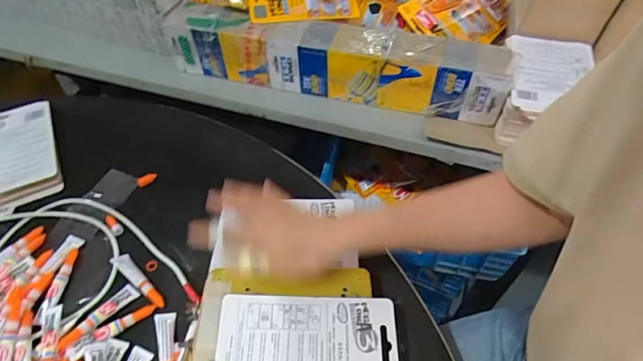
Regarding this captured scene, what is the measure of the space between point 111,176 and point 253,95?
9.43 inches

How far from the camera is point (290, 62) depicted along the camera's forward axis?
632 millimetres

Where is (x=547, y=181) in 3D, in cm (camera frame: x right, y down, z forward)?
(17.4, 0.1, 32.8)

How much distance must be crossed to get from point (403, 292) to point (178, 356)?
23.8 cm

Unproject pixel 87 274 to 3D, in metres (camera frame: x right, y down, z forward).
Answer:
(-0.267, 0.107, 0.479)

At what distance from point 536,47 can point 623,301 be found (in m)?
0.51

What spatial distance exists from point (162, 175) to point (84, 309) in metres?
0.26

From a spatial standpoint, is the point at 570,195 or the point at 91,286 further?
the point at 91,286

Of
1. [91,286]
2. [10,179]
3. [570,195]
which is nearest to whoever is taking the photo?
[570,195]

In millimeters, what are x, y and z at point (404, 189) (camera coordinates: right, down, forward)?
(169, 19, 862)

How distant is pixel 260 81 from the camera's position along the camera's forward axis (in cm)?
67.5

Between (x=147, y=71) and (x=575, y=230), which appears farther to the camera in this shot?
(x=147, y=71)

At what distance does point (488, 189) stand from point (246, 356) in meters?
0.27

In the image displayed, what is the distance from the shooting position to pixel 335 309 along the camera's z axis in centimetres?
40.8

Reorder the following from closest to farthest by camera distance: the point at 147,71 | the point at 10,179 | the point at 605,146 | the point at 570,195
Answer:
the point at 605,146
the point at 570,195
the point at 10,179
the point at 147,71

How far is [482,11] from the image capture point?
732mm

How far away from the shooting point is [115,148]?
0.64 metres

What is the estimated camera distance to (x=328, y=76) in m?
0.63

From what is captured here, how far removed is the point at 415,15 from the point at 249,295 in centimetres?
49.7

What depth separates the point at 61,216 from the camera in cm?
53.0

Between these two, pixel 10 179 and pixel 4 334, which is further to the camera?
pixel 10 179

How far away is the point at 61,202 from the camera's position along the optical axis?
540 millimetres

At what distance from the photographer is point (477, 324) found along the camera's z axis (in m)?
0.52
